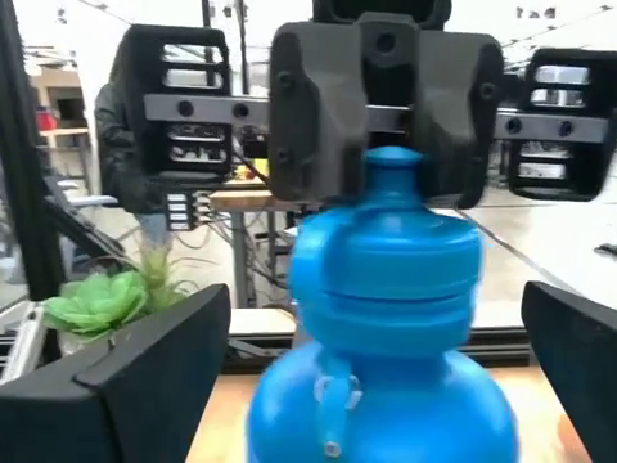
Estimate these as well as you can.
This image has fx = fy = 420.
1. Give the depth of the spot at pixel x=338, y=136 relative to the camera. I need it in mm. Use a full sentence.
From where the picture was taken, the spot at pixel x=338, y=136 is about 89 millimeters away.
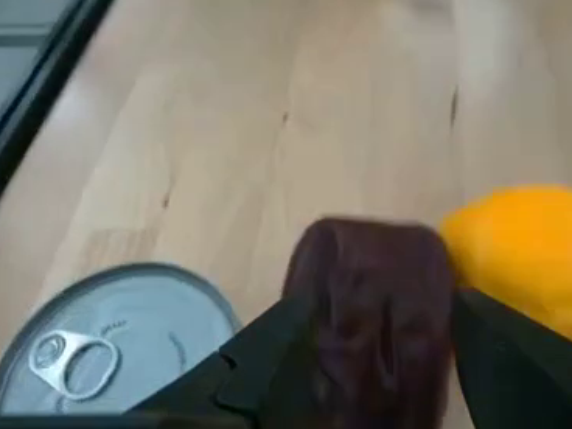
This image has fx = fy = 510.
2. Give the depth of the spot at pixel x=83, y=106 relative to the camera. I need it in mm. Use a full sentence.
From where the picture was taken, the spot at pixel x=83, y=106 is about 305 millimeters away.
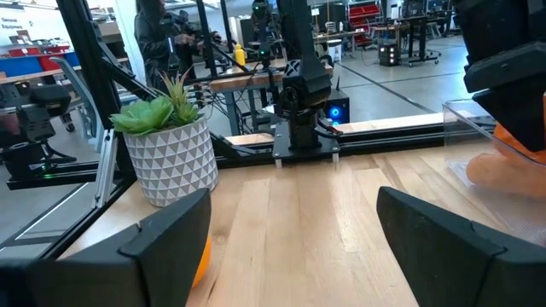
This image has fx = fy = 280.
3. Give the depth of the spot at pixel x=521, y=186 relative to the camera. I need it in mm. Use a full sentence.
From where the picture was taken, the spot at pixel x=521, y=186 is about 280 millimeters away.
